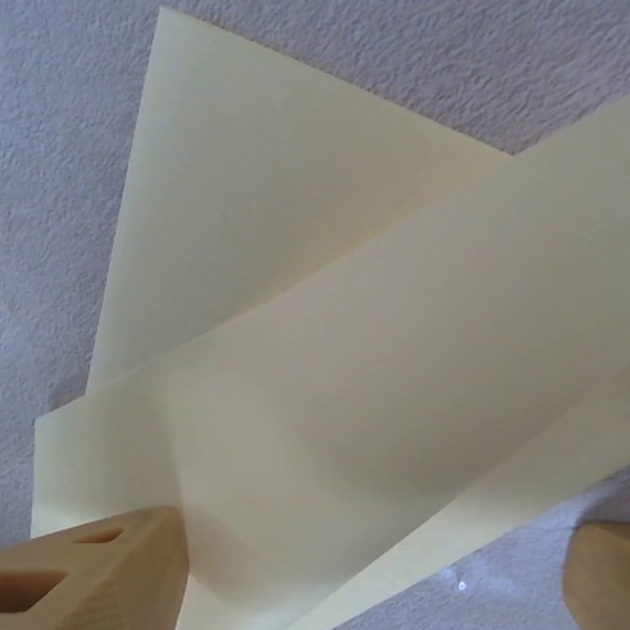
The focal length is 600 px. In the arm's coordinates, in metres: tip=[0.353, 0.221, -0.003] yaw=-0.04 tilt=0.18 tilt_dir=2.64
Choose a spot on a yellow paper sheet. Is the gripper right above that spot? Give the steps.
Yellow paper sheet: pixel (318, 424)
Spot straight below the gripper: (391, 534)
Error right in the picture ≈ -0.009 m
Error up in the picture ≈ 0.022 m
Picture right, in the arm's axes = (cos(yaw), sin(yaw)) = (cos(-0.04), sin(-0.04)) = (0.999, -0.040)
Picture up, in the arm's axes = (-sin(yaw), cos(yaw)) = (0.040, 0.999)
Move = error right · picture right + error up · picture up = -0.009 · (0.999, -0.040) + 0.022 · (0.040, 0.999) = (-0.008, 0.022) m
Goal = tip + move = (0.353, 0.221) + (-0.008, 0.022) = (0.345, 0.243) m
Distance to move = √((-0.008)² + 0.022²) = 0.023 m
Lined up (within 0.02 m)? 0.023 ≥ 0.02, so no
